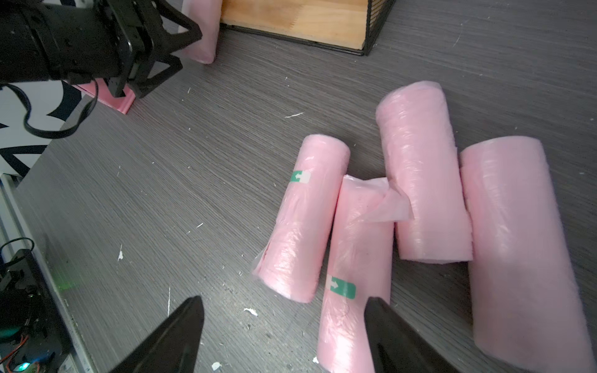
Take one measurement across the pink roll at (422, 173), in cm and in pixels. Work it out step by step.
Real span ≈ 13.5 cm
Edge pixels: (408, 85), (438, 263)
Span in pixels = √((438 − 408)² + (263 − 85)²) = 181 px
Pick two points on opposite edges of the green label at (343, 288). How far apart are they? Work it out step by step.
Real span ≈ 2.0 cm
Edge pixels: (329, 283), (355, 292)
Span in pixels = √((355 − 329)² + (292 − 283)²) = 28 px
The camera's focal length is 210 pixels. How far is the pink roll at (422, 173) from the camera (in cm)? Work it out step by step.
Depth = focal length × real span / span in pixels = 210 × 13.5 / 181 = 15.7 cm
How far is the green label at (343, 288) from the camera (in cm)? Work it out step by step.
Depth = focal length × real span / span in pixels = 210 × 2.0 / 28 = 15.0 cm
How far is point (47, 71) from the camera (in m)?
0.181
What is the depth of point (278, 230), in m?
0.183
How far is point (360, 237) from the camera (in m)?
0.159
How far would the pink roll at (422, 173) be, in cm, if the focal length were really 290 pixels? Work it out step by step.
Depth = focal length × real span / span in pixels = 290 × 13.5 / 181 = 21.6 cm
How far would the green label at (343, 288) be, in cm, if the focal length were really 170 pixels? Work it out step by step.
Depth = focal length × real span / span in pixels = 170 × 2.0 / 28 = 12.1 cm
